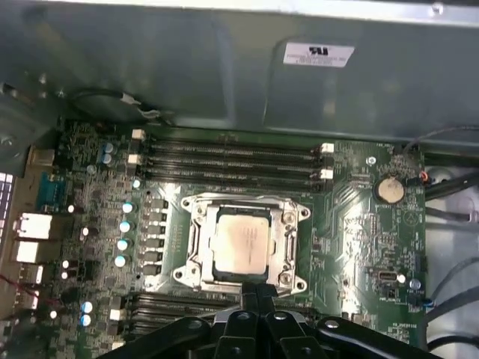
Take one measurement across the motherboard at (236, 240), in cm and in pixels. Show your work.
Actual size ~ 29.4 cm
Endpoints: (55, 240), (424, 240)
Size in the image = 424 - 55 = 369 px
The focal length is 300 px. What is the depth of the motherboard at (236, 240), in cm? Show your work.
Depth = focal length * actual size / size in the image = 300 * 29.4 / 369 = 23.9 cm
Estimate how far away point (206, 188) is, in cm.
24.5
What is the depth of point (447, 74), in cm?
13.9
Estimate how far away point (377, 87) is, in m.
0.16
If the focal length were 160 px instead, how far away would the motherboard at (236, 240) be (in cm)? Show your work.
Depth = focal length * actual size / size in the image = 160 * 29.4 / 369 = 12.7 cm
